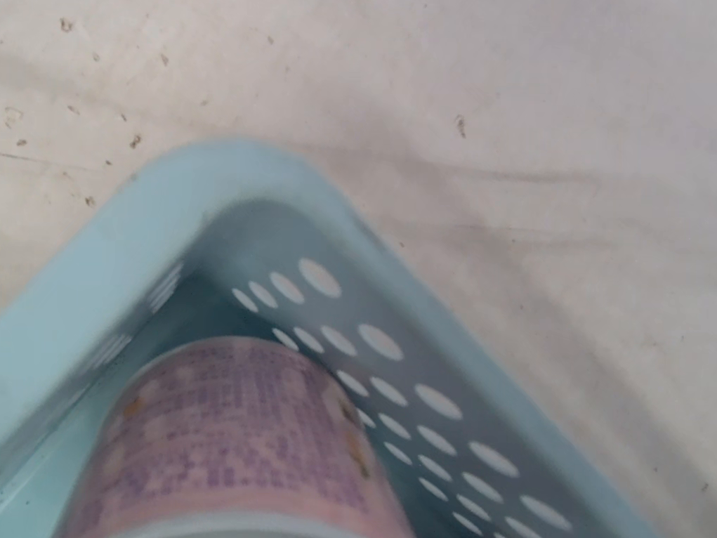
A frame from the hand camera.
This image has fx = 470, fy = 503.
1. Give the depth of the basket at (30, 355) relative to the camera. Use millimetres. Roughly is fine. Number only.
48
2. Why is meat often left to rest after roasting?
Resting lets the juices settle back through the meat, so less runs out when it is carved.
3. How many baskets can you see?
Just one
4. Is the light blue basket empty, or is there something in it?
It isn't empty, as a rounded pinkish item with purple print is inside it.
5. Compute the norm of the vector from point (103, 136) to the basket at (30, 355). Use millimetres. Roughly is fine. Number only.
99
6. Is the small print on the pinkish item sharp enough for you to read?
No, the print is too blurry to read.
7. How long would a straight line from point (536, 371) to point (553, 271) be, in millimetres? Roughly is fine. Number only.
34
